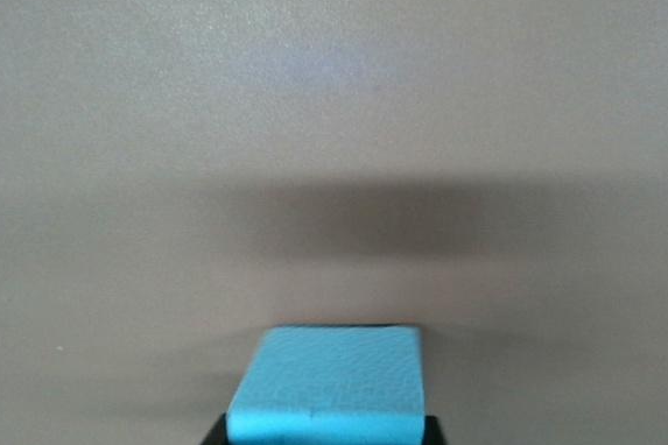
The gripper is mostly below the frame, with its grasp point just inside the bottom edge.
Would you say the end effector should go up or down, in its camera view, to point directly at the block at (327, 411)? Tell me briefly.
Up.
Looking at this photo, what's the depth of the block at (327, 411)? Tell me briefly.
Its depth is about 5.4 inches.
